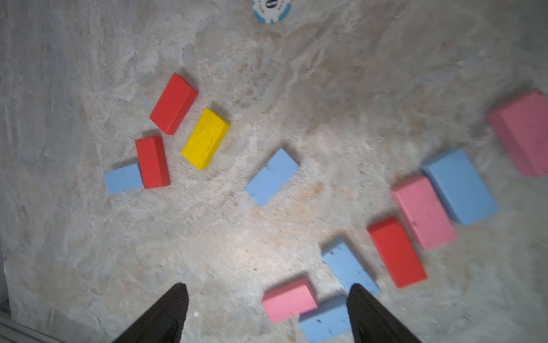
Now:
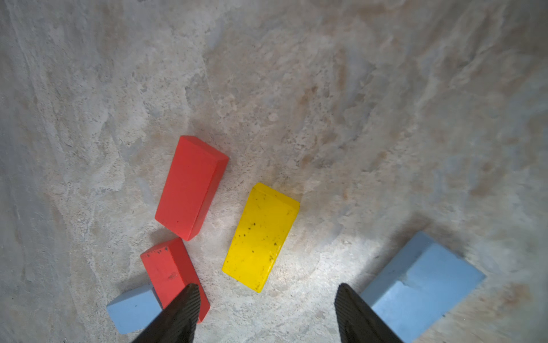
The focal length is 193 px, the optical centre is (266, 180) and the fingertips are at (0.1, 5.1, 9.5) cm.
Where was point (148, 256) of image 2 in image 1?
[140, 140]
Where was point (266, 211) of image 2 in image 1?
[210, 121]
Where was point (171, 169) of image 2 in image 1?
[164, 91]
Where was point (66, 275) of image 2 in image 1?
[77, 155]
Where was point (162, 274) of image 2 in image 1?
[146, 153]
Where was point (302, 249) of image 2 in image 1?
[228, 153]
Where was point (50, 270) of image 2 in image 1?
[65, 150]
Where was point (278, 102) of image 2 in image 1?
[228, 68]
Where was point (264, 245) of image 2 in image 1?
[205, 140]
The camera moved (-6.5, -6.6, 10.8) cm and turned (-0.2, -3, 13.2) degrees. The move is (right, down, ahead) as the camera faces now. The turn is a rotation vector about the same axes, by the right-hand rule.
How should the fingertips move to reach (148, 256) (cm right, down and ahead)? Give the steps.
Same point in image 1: (140, 140)
Lens distortion: small, but non-square pixels can throw off triangulation
Depth ≈ 14.8 cm
Right of the camera ≈ -9.0 cm
Down from the camera ≈ 5.4 cm
From the fingertips = (right, down, depth) − fingertips = (-9.0, 5.4, 14.8) − (0.1, 5.1, 9.5) = (-9.1, 0.3, 5.3) cm
Between the fingers? no
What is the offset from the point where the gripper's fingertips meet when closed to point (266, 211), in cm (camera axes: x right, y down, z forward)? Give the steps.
Same point in image 1: (210, 121)
Lens distortion: small, but non-square pixels can throw off triangulation
Depth ≈ 11.6 cm
Right of the camera ≈ 0.0 cm
Down from the camera ≈ 1.7 cm
From the fingertips = (right, down, depth) − fingertips = (0.0, 1.7, 11.6) − (0.1, 5.1, 9.5) = (-0.1, -3.4, 2.1) cm
Between the fingers? no
